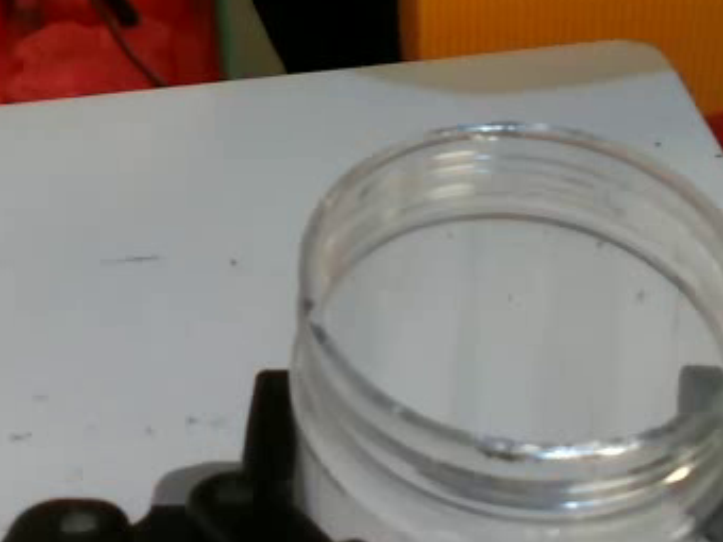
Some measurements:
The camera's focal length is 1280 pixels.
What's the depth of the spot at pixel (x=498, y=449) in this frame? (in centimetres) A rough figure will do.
14
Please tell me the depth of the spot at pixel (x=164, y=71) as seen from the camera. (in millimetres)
894
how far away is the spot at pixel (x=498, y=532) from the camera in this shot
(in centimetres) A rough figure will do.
15
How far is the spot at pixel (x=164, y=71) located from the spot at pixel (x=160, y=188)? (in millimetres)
237
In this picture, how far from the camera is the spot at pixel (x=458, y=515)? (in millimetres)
149
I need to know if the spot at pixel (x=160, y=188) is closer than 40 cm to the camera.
No
